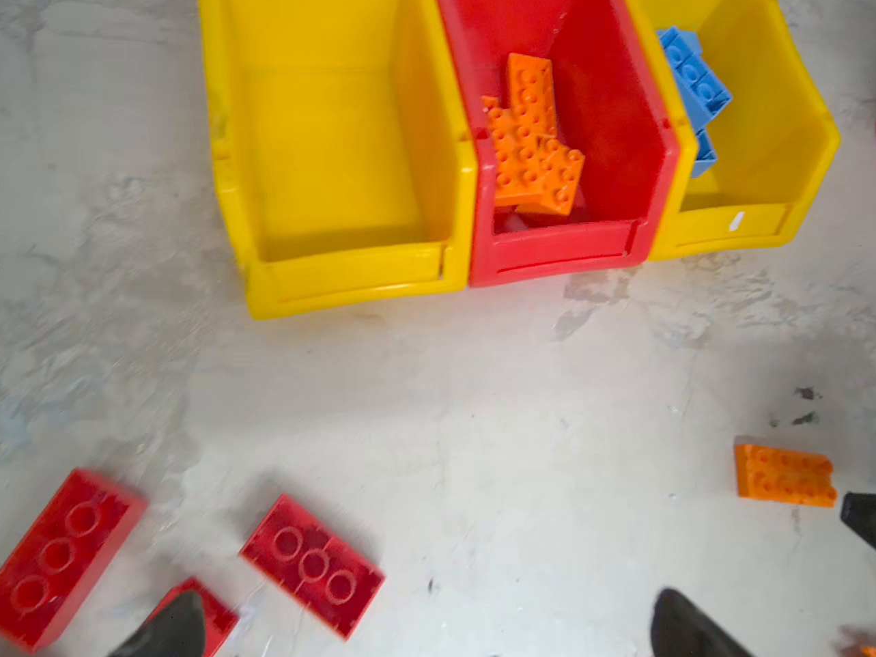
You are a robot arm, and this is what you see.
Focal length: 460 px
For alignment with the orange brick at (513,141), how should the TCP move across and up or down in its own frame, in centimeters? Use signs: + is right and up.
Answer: (5.9, 6.6)
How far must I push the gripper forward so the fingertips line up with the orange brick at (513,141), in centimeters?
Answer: 25.3
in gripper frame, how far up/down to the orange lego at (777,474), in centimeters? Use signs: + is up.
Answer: -11.3
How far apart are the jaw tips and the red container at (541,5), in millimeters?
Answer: 345
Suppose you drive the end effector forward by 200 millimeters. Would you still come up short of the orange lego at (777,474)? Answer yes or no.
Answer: No.
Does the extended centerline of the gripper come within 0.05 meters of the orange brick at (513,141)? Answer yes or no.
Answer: No.
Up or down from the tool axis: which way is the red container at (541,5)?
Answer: up
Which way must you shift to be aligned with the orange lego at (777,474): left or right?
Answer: right
